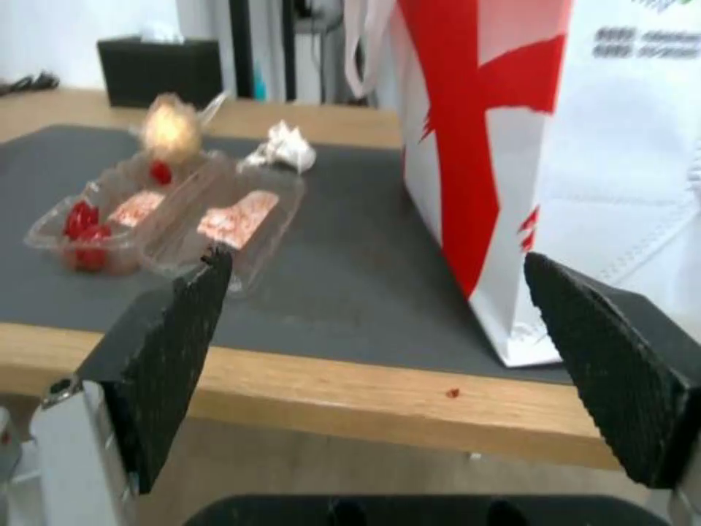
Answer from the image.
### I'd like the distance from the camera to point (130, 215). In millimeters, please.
375mm

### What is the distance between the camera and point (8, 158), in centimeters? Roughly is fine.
52cm

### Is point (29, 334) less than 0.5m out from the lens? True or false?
true

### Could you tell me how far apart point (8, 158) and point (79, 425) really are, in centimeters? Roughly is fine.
66cm

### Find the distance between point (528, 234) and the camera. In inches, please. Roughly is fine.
10in

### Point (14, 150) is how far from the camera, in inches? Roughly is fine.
21in

